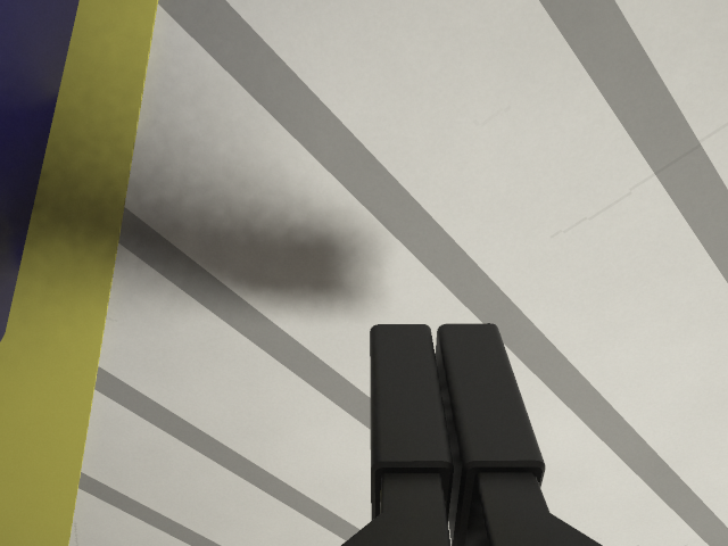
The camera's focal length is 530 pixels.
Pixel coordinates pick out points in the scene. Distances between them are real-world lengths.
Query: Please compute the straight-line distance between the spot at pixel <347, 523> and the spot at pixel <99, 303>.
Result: Estimated: 9.7 cm.
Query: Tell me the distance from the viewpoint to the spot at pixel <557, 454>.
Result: Approximately 13.5 cm.
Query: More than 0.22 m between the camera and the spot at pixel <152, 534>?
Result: No
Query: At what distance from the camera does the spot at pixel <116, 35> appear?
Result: Estimated at 8.1 cm.
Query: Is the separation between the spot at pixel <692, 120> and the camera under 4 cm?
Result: No
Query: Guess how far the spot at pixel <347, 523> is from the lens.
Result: I'd estimate 15.8 cm.
